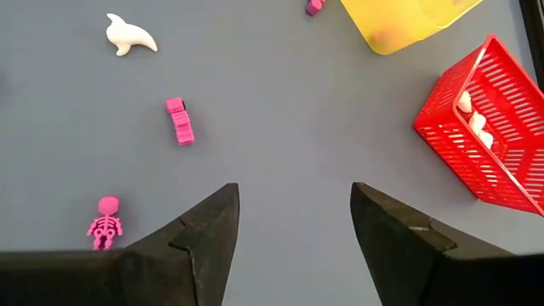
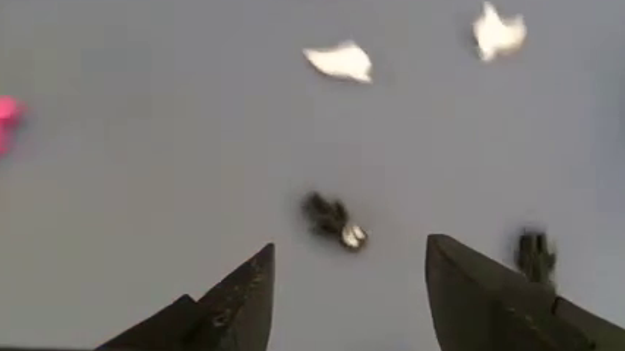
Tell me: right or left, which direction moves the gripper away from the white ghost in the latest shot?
left

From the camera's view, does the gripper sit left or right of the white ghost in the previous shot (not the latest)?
right

